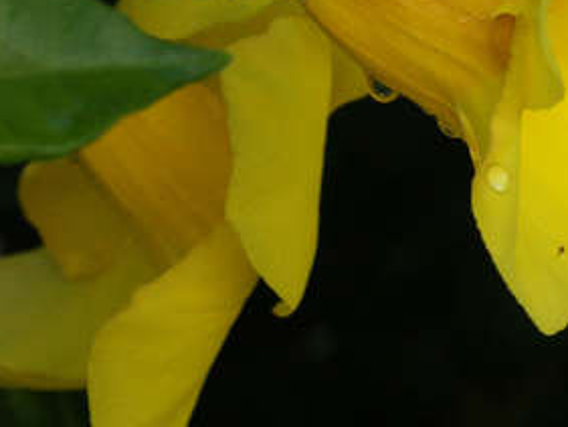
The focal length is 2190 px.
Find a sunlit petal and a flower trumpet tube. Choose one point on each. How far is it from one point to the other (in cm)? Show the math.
Sunlit petal: pixel (277, 148), depth ≈ 24.1 cm
Flower trumpet tube: pixel (544, 65), depth ≈ 22.3 cm
Gap across the image ≈ 2.9 cm
Depth gap = 24.1 - 22.3 = 1.8 cm
Total distance = sqrt(gap across the image^2 + depth gap^2) = sqrt(2.9^2 + 1.8^2) = 3.4 cm
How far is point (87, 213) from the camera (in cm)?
28.1
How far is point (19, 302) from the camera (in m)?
0.282
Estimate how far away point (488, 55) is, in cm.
24.0
